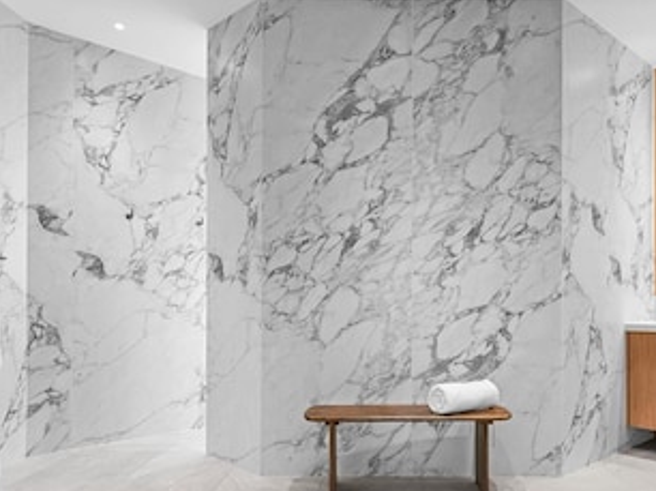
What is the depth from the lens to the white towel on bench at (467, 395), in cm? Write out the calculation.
Edge pixels: (425, 400), (500, 394)
Real span across the view ≈ 36.9 cm
Span in pixels = sqrt((500 - 425)^2 + (400 - 394)^2) = 75 px
Focal length ≈ 580 px
Distance from the camera = focal length * real span / span in pixels = 580 * 36.9 / 75 = 285.4 cm
